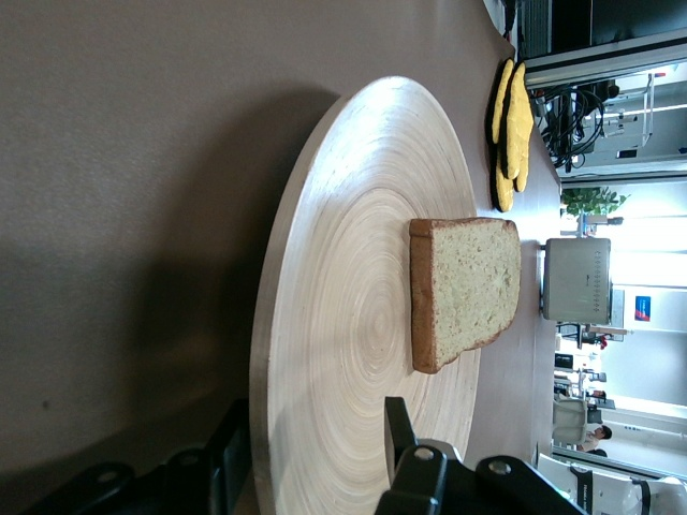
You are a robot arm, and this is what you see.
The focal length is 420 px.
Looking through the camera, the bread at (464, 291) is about 34 centimeters away.
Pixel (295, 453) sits 17 centimeters from the camera.
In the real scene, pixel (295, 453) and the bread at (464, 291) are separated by 21 centimeters, point to point.
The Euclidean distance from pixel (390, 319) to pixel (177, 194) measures 18 centimeters.
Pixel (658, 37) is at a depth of 64 centimeters.
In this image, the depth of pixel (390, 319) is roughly 29 centimeters.
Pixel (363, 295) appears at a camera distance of 26 centimeters.
